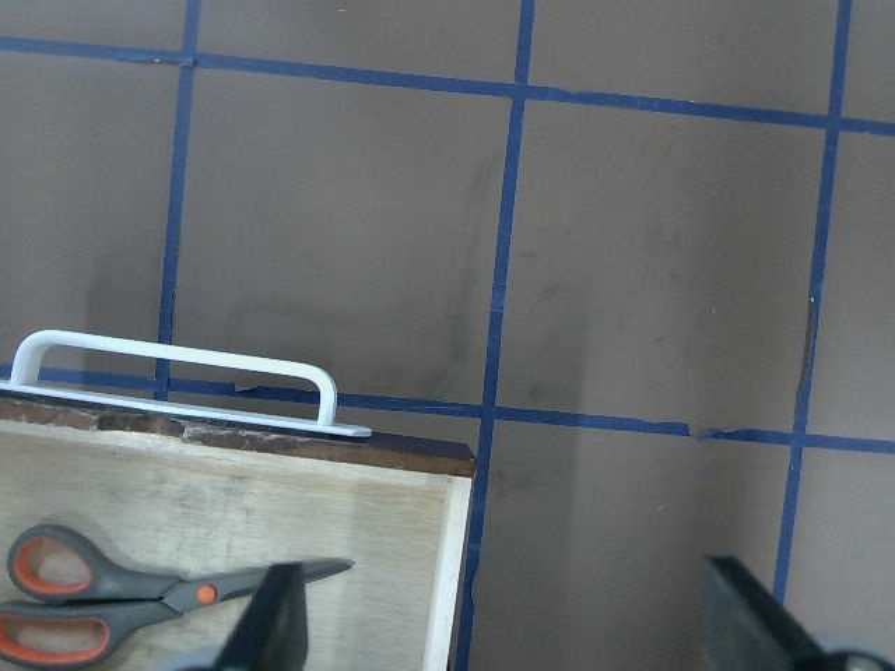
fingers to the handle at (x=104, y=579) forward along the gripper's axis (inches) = 7.5
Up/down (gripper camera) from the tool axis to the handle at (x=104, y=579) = down
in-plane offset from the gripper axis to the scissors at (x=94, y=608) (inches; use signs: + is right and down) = [-8.2, +4.3]
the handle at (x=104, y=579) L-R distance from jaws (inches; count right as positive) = -8.0
